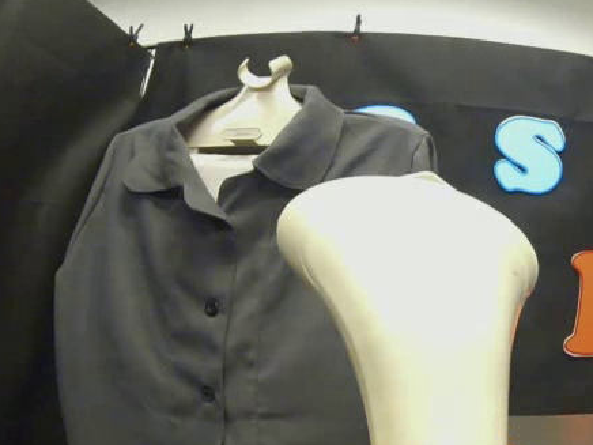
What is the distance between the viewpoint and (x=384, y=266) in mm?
120

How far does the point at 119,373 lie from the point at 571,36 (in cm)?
193.0

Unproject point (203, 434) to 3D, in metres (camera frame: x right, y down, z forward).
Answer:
(-0.123, 0.256, 0.425)

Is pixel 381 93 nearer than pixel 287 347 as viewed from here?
No

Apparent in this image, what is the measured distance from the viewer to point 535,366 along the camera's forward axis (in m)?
1.012

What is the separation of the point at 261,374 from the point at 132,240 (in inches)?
8.73

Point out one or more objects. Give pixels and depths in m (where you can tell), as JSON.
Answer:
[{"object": "dark grey buttoned sleeveless shirt", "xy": [203, 365], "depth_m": 0.442}, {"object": "cream garment steamer", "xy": [434, 403], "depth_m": 0.098}, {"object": "pale mannequin hanger", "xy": [252, 112]}]

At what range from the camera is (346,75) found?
1299mm

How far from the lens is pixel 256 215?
18.50 inches

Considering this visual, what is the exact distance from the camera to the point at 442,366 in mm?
102

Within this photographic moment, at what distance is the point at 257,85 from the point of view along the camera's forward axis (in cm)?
54.7

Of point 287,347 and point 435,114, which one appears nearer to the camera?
point 287,347

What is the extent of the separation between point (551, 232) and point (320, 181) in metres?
0.918

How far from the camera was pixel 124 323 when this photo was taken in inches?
18.44

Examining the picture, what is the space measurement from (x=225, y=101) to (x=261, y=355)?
370 millimetres

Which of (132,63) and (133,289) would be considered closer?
(133,289)

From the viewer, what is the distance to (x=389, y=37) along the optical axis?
4.310 ft

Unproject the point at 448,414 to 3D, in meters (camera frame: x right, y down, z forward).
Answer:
(0.035, 0.055, 0.095)
